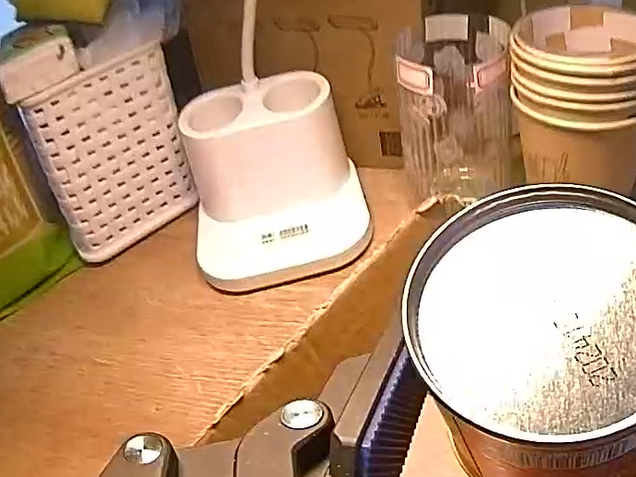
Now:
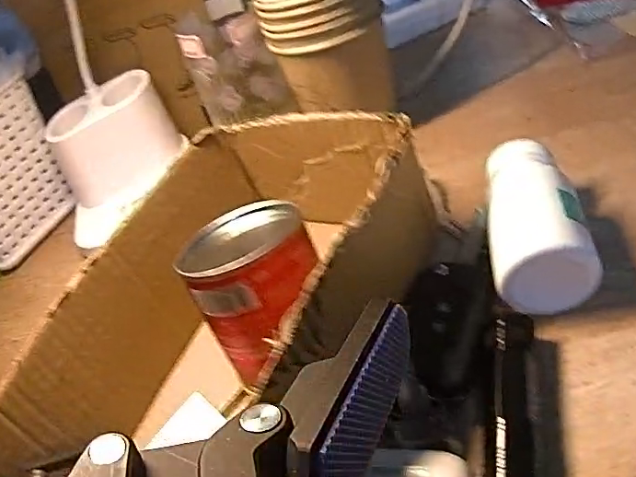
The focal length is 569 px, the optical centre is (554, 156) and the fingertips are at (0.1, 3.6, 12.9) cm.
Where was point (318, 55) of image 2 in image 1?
[580, 134]
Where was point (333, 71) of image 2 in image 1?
[589, 154]
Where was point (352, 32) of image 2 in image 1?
[630, 119]
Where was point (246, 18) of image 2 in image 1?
[491, 60]
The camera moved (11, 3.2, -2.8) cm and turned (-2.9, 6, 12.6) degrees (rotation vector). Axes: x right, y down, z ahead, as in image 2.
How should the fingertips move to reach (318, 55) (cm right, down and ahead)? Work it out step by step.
In image 1: (580, 134)
Lens distortion: too large to triangulate
Estimated depth ~ 28.5 cm
Right of the camera ~ -12.8 cm
Down from the camera ~ -5.5 cm
Offset = (right, down, depth) - fingertips = (-12.8, -5.5, 28.5) - (0.1, 3.6, 12.9) = (-12.9, -9.1, 15.6) cm
Is that point where the fingertips would close? no
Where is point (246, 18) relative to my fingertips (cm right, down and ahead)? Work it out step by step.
In image 1: (491, 60)
Lens distortion: too large to triangulate
Estimated depth ~ 28.5 cm
Right of the camera ~ -17.7 cm
Down from the camera ~ -7.9 cm
Offset = (right, down, depth) - fingertips = (-17.7, -7.9, 28.5) - (0.1, 3.6, 12.9) = (-17.8, -11.5, 15.6) cm
Is that point where the fingertips would close? no
